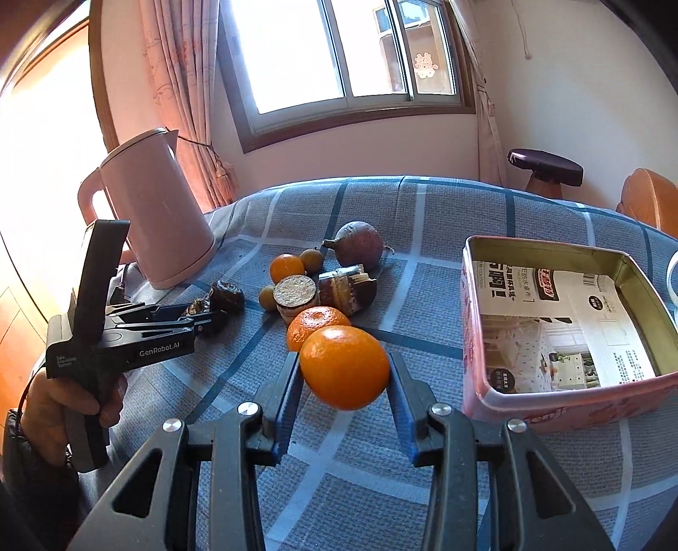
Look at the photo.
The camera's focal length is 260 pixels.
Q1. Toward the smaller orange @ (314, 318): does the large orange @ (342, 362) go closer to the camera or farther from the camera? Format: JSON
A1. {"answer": "farther"}

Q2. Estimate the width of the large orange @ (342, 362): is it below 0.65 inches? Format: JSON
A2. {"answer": false}

